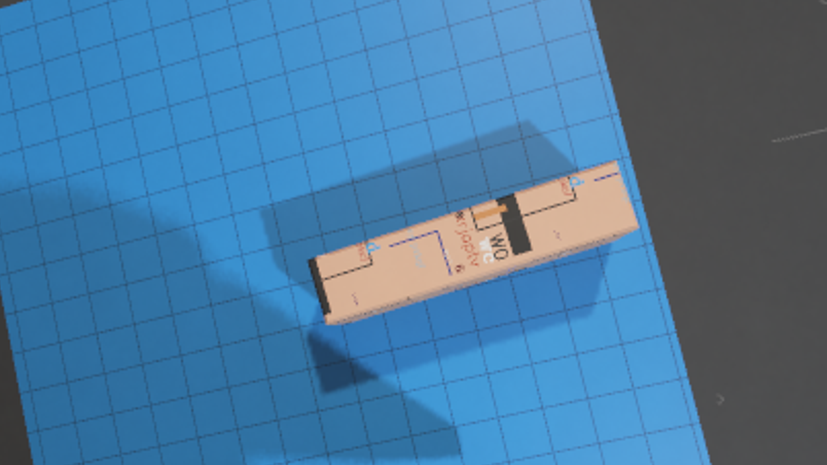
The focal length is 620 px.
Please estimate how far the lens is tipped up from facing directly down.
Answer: 9°.
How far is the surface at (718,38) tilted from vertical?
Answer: 90°.
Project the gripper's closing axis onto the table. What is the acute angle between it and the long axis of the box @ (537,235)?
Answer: 17°.
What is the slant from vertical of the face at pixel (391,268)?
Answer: 90°.
